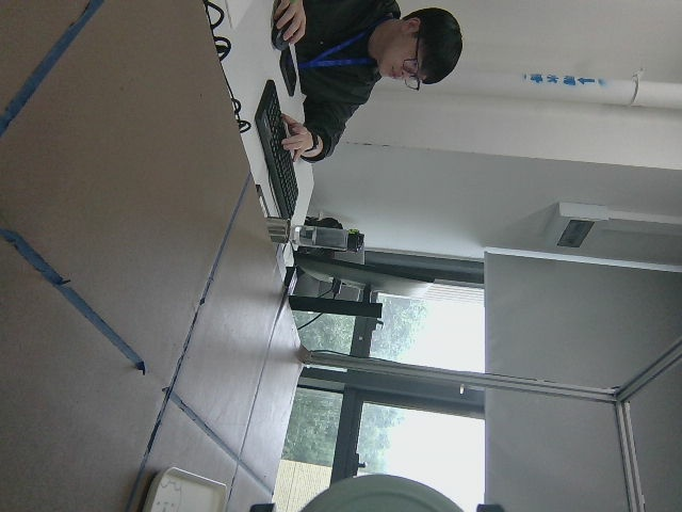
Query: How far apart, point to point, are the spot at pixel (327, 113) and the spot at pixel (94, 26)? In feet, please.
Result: 4.1
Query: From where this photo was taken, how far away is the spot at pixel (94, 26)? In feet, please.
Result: 1.4
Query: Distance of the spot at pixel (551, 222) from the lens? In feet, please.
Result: 9.3
